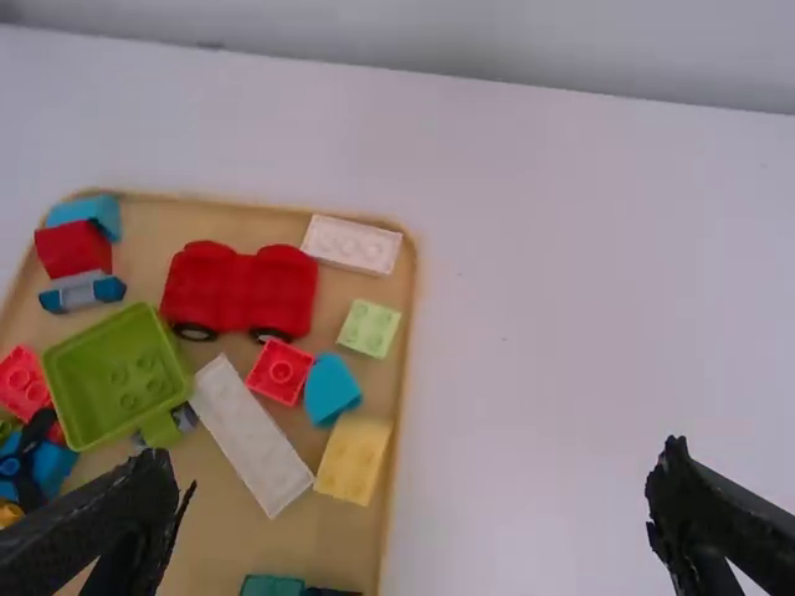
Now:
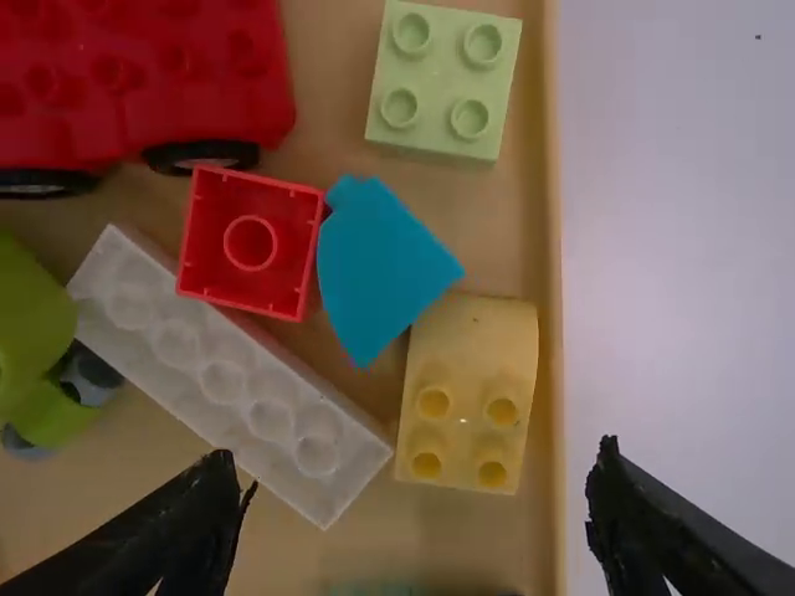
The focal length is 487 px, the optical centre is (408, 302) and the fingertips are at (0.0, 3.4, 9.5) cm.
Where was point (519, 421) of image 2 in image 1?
[372, 467]
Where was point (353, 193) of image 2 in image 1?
[327, 357]
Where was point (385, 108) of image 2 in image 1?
[346, 332]
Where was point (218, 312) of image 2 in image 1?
[255, 400]
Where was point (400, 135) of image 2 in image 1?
[349, 343]
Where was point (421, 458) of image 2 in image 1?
[327, 479]
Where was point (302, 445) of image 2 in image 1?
[273, 472]
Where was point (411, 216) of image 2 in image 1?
[348, 370]
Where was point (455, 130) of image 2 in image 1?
[369, 344]
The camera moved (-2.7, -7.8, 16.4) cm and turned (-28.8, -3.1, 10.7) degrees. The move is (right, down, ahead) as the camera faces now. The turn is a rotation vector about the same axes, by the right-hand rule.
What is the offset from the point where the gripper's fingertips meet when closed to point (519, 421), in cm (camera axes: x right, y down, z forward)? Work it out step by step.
Same point in image 1: (372, 467)
Lens distortion: small
Corrected for the turn = (372, 467) rotated by (28.8, 3.1, -10.7) degrees = (407, 218)
Parallax in y = 218 - 421 = -203 px
Pixels from centre = 218 - 302 = -84 px
Depth = (focal length * move down - pixels from centre * move ahead) / parallax = (487 * (-7.8) - (-84) * 16.4) / (-203) = (-3798.6 - (-1377.6)) / (-203) = -2421 / (-203) = 11.9 cm
Right of the camera = (x - centre x) * depth / focal length = (519 - 408) * 11.9 / 487 = 2.7 cm
Down from the camera = (y - centre y) * depth / focal length = (421 - 302) * 11.9 / 487 = 2.9 cm
From the fingertips = (right, down, depth) - fingertips = (2.7, 2.9, 11.9) - (0.0, 3.4, 9.5) = (2.7, -0.5, 2.4) cm
Between the fingers? no
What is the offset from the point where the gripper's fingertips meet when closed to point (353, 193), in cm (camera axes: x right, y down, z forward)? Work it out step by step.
Same point in image 1: (327, 357)
Lens distortion: small
Corrected for the turn = (327, 357) rotated by (28.8, 3.1, -10.7) degrees = (338, 117)
Parallax in y = 117 - 193 = -76 px
Pixels from centre = 117 - 302 = -185 px
Depth = (focal length * move down - pixels from centre * move ahead) / parallax = (487 * (-7.8) - (-185) * 16.4) / (-76) = (-3798.6 - (-3034)) / (-76) = -764.6 / (-76) = 10.1 cm
Right of the camera = (x - centre x) * depth / focal length = (353 - 408) * 10.1 / 487 = -1.1 cm
Down from the camera = (y - centre y) * depth / focal length = (193 - 302) * 10.1 / 487 = -2.3 cm
From the fingertips = (right, down, depth) - fingertips = (-1.1, -2.3, 10.1) - (0.0, 3.4, 9.5) = (-1.1, -5.7, 0.6) cm
Between the fingers? no
